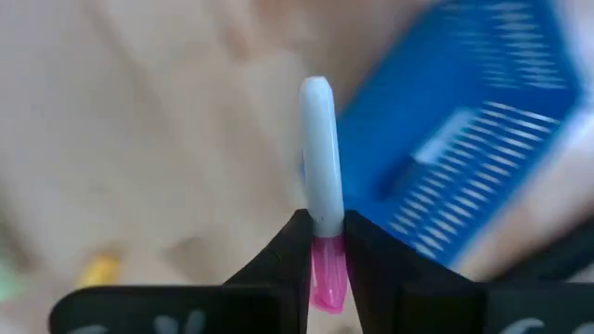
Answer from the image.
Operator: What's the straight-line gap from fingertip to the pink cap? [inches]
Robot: 0.7 in
